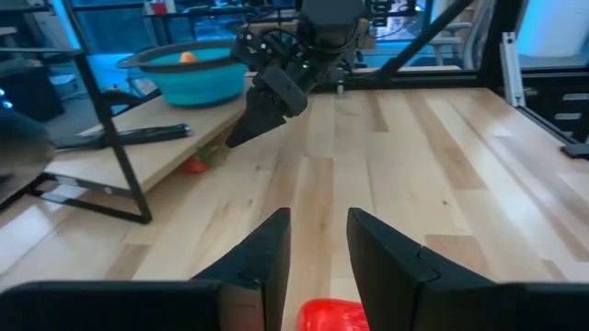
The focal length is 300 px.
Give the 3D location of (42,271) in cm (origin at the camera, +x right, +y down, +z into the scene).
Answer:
(-23.8, 9.7, 27.7)

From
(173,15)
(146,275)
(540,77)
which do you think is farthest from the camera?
(173,15)

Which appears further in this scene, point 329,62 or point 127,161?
point 329,62

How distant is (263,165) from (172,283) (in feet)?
1.25

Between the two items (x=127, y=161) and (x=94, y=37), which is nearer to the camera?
(x=127, y=161)

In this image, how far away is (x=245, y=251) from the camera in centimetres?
7.0

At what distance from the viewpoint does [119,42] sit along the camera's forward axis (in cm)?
441.4

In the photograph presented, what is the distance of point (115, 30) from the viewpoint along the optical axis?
14.210 ft

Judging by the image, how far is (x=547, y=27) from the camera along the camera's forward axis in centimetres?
299.8

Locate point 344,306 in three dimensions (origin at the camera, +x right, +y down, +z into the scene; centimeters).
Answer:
(3.4, 9.8, 21.0)

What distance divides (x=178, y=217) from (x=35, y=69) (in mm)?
3899

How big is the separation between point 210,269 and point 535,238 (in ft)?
1.05

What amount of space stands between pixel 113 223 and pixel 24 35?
4523mm

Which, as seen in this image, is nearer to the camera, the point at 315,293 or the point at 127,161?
the point at 315,293

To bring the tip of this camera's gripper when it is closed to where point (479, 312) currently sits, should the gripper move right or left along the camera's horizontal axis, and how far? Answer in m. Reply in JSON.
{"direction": "right", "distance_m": 0.016}

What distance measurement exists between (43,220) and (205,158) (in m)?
0.20

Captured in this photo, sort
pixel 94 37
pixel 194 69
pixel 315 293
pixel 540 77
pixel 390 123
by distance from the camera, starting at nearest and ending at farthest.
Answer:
pixel 315 293 < pixel 194 69 < pixel 390 123 < pixel 540 77 < pixel 94 37

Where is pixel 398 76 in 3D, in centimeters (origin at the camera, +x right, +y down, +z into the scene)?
(22.5, -20.4, 66.0)

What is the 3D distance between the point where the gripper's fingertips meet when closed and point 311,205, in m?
0.23

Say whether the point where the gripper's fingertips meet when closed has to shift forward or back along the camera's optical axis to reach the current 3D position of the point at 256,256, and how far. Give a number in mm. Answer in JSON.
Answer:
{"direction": "back", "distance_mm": 43}

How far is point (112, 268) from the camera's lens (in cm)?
27.5

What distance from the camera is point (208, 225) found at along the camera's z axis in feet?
1.04

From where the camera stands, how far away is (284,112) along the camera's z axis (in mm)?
352

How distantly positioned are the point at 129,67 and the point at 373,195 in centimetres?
39.9

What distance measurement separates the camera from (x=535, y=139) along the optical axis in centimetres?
42.6

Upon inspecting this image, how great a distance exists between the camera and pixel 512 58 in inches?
22.03

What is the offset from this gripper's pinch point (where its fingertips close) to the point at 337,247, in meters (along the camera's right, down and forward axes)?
(0.028, 0.055, 0.169)
